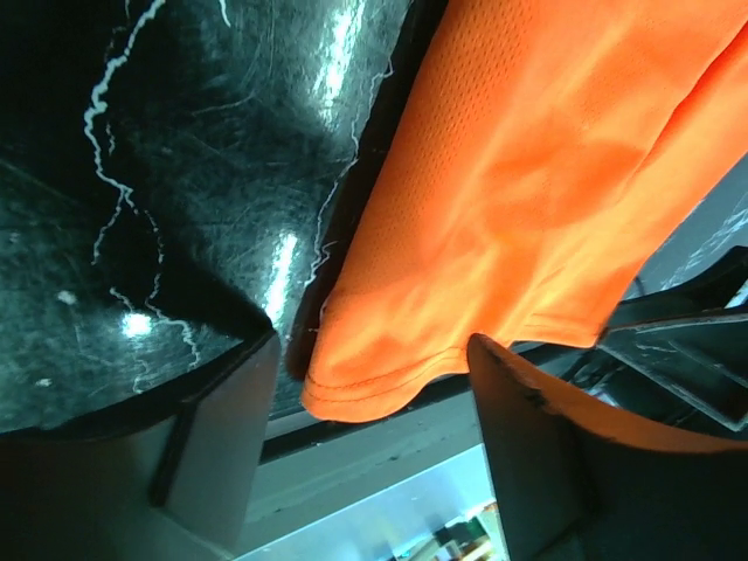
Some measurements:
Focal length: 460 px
Along the approach axis only, how far from the fingertips to the orange cloth at [567, 129]? In m, please.
=> 0.044 metres
My fingers vs the orange cloth at [567, 129]: how far apart, left to right? In m, please.
=> 0.060 metres right
